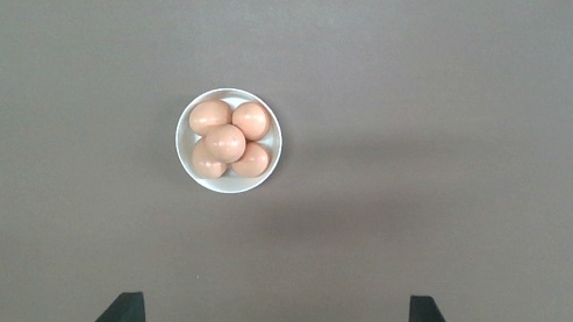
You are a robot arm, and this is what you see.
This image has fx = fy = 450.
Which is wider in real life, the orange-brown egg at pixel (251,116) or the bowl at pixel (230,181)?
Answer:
the bowl
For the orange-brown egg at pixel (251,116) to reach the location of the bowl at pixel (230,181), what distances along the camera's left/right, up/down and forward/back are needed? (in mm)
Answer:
left 28 mm, down 74 mm and forward 27 mm
